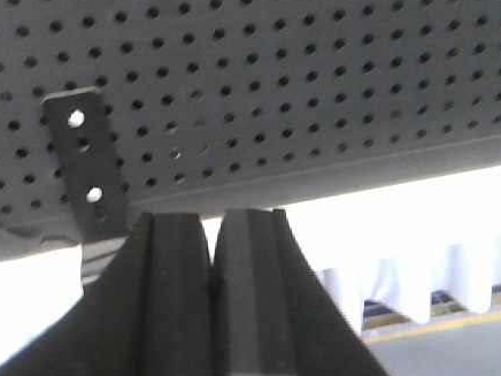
Question: Trimming one side off the image so that the black bracket at (87, 159) is cut out, which side goes, the left or right?
Answer: left

Question: To tow the black bracket at (87, 159) closer to the centre of the photo, which side of it should the rope be tied to, right or left?
Answer: right

